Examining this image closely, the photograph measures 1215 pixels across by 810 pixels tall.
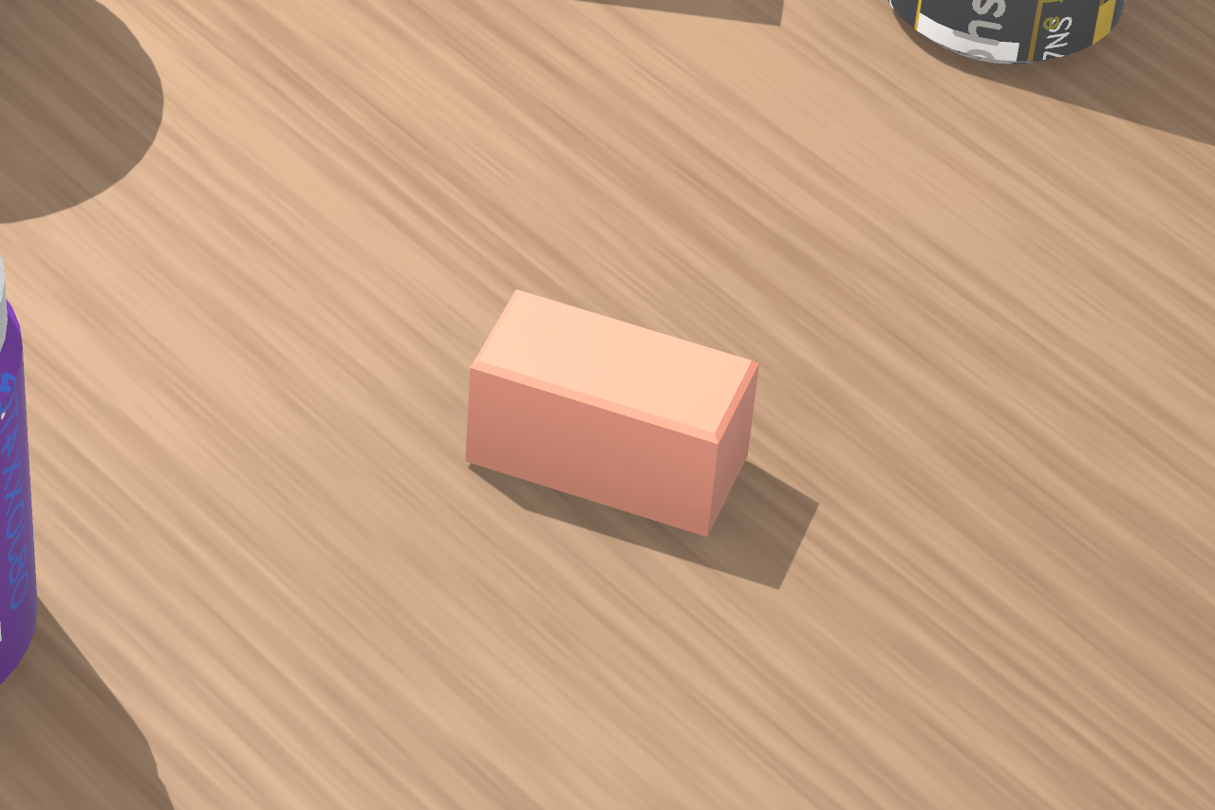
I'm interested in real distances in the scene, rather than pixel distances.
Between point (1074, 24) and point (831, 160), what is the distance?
0.071 meters

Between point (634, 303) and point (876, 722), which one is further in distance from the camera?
point (634, 303)

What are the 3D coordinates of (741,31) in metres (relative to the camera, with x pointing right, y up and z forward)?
(0.033, 0.092, 0.967)

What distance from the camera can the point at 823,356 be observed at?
2.910 ft

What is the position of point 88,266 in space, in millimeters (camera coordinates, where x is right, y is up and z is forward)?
(-118, 32, 893)

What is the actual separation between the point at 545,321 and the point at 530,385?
1.9cm

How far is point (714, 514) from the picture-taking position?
2.765ft

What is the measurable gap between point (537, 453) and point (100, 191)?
0.446ft

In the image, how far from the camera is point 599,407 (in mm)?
828

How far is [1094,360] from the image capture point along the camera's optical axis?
0.891 metres

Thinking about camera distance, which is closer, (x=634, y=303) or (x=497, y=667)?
(x=497, y=667)

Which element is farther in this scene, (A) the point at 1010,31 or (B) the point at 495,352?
(A) the point at 1010,31

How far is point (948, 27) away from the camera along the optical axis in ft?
3.130

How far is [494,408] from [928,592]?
0.330 feet

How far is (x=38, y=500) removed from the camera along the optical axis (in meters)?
0.840

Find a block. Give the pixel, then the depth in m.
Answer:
(610, 412), 0.828 m

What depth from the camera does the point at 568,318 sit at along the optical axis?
845 mm

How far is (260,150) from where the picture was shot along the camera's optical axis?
0.924 metres
